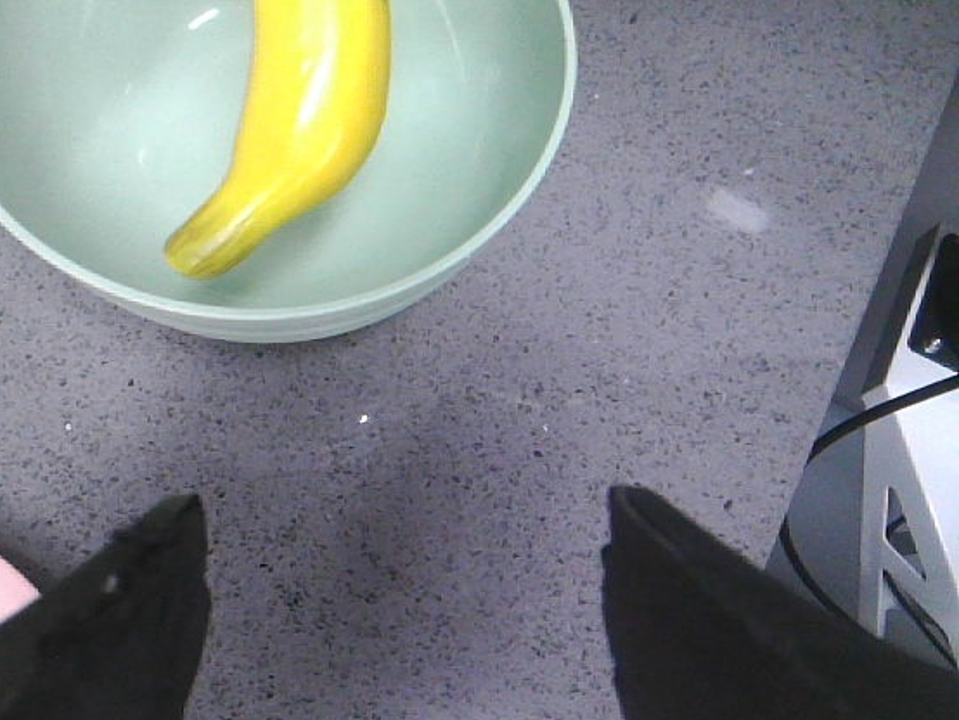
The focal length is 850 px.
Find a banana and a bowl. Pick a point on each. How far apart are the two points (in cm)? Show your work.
Banana: at (319, 89), depth ≈ 26.0 cm
Bowl: at (87, 85), depth ≈ 30.3 cm
Offset in the image plane ≈ 8.7 cm
Depth offset = 30.3 - 26.0 = 4.3 cm
Total distance = √(offset in the image plane² + depth offset²) = √(8.7² + 4.3²) = 9.7 cm
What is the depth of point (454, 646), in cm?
29.7
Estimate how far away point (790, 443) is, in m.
0.335
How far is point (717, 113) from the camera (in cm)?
38.6
